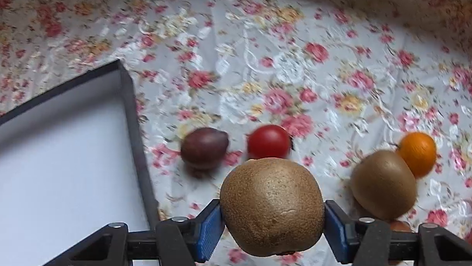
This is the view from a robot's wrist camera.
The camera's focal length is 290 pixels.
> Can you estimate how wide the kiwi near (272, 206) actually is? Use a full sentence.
A grasp on the kiwi near (272, 206) requires a jaw opening of about 1.9 inches.
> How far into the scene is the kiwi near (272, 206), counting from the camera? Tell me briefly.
The depth at the kiwi near (272, 206) is 4.8 inches.
